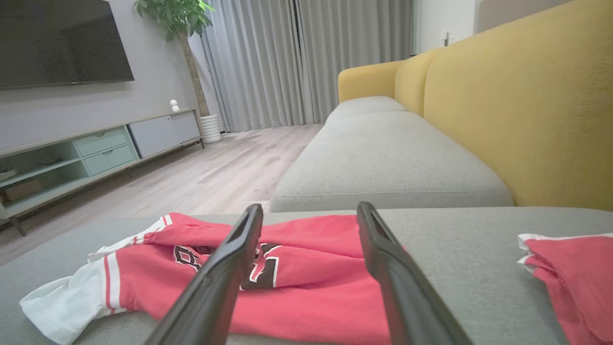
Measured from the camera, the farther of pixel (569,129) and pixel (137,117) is pixel (137,117).
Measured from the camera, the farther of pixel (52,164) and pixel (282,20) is pixel (282,20).
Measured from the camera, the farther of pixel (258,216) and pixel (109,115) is pixel (109,115).
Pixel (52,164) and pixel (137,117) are 3.5 feet apart.
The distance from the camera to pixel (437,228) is 1.0 feet.
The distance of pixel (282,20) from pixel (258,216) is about 12.6 feet.
